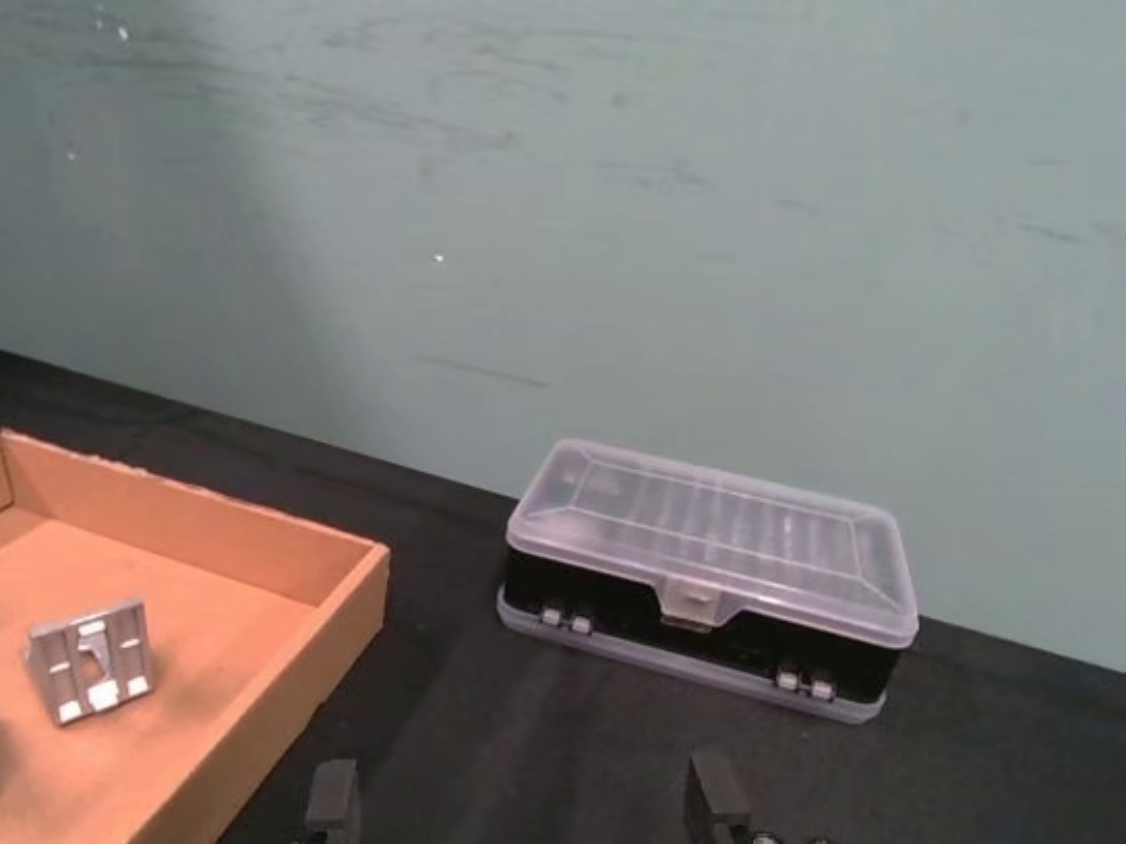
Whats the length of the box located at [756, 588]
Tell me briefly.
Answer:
Around 15.2 cm, longest side.
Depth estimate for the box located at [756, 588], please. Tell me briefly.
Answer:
Around 30.4 cm.
